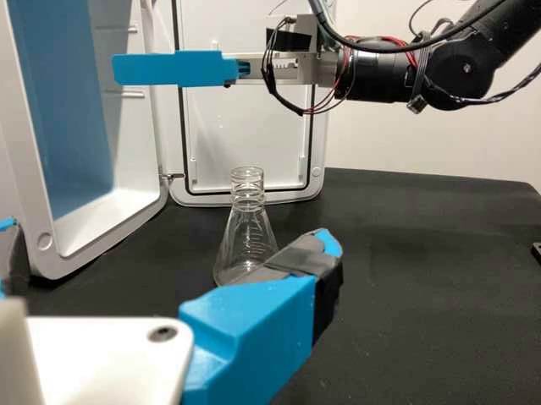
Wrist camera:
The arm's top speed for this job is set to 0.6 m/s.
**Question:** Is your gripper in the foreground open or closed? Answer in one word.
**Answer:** Open

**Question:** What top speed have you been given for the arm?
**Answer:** My arm's top speed is set to 0.6 m/s.

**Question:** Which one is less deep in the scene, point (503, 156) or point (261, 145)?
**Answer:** point (261, 145)

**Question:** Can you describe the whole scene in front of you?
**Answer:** A clear conical glass flask stands on a black surface, in front of a white cabinet-like unit with its door open. Blue gripper fingers are in the foreground, and another robot arm with a blue-fingered gripper reaches in from the upper right. The wall behind is plain and pale.

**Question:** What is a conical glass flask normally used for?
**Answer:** It is normally used for holding, mixing or heating liquids in a lab.

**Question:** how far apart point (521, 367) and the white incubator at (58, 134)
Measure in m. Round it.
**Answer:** 0.64

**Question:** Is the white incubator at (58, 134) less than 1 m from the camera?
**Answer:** yep

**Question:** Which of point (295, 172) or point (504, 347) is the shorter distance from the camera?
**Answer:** point (504, 347)

